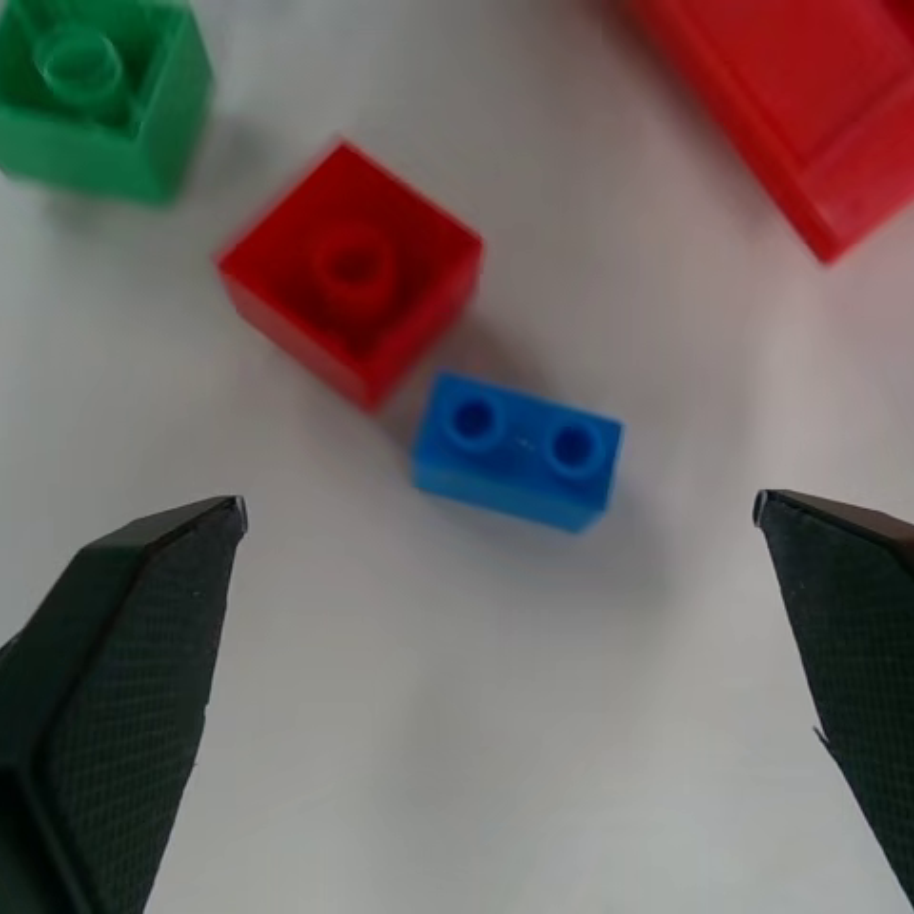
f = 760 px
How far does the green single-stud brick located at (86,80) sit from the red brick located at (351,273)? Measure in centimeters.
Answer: 5.9 cm.
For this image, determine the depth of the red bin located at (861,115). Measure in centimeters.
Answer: 12.4 cm.
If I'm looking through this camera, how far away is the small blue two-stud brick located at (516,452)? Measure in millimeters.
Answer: 124 mm.
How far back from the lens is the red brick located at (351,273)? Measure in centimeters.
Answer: 13.3 cm.
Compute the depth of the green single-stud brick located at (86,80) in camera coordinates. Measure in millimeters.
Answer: 134 mm.
